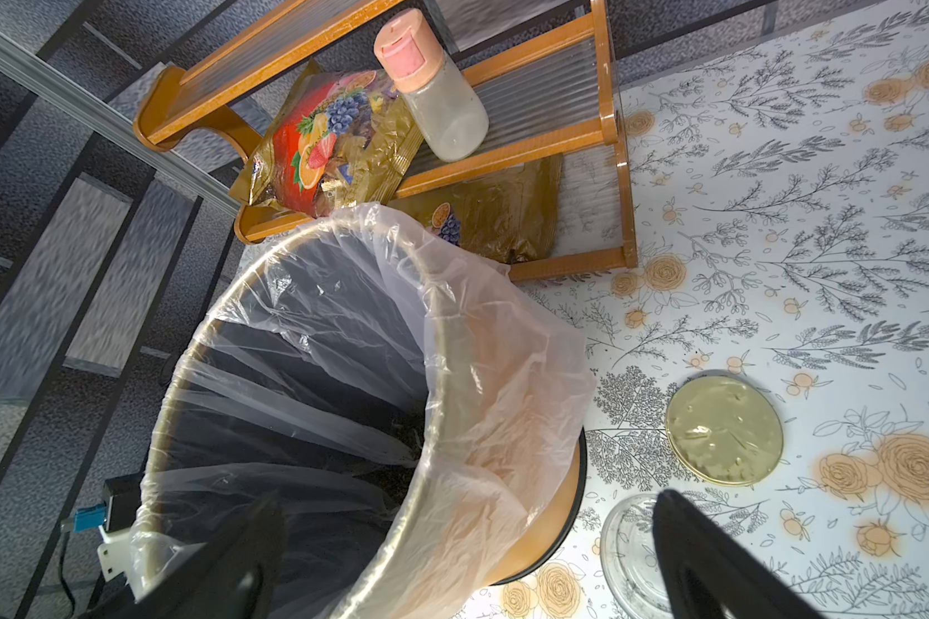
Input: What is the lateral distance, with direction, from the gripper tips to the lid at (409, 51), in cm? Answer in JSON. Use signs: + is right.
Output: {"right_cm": -4.7}
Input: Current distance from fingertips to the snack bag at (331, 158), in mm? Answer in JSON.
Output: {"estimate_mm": 386}
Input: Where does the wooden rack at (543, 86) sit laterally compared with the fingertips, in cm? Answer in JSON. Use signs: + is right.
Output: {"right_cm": 7.3}
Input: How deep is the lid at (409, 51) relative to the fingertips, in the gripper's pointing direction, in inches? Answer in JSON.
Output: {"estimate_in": 11.2}
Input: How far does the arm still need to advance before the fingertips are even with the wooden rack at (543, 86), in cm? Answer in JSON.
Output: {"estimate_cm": 35.2}
